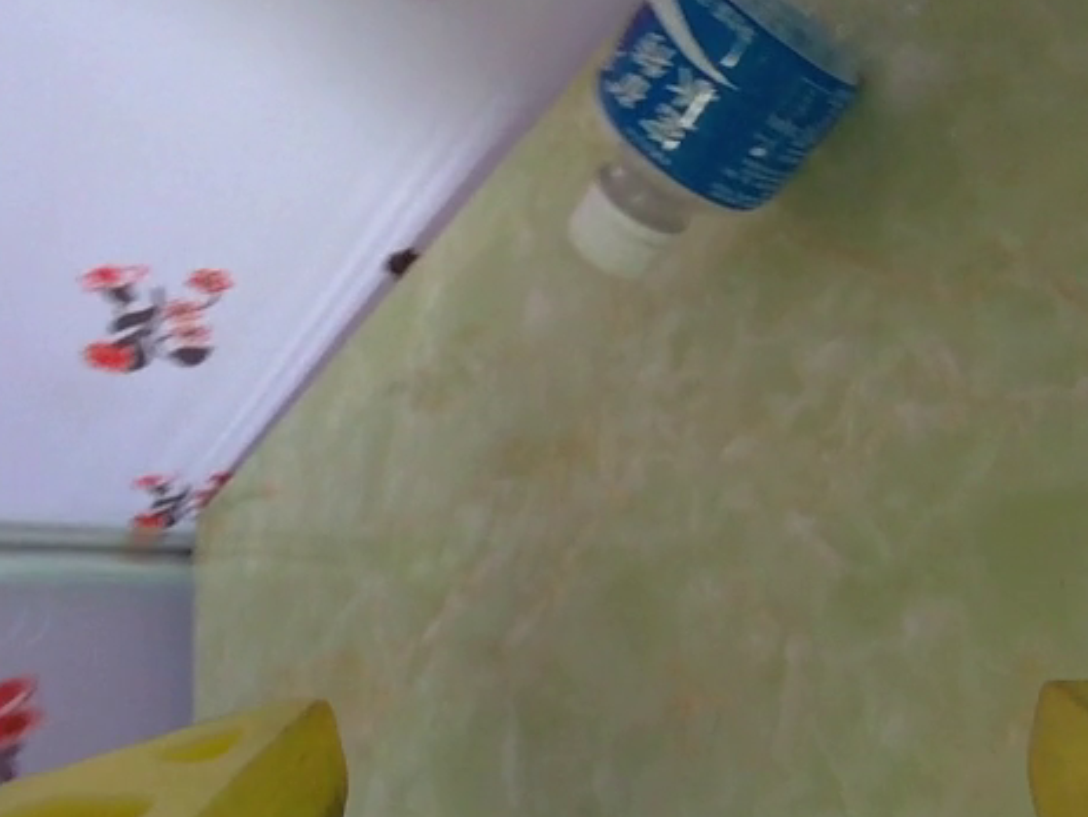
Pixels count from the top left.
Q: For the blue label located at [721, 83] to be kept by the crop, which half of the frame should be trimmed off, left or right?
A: Left
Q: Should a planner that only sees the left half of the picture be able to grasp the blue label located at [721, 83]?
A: No
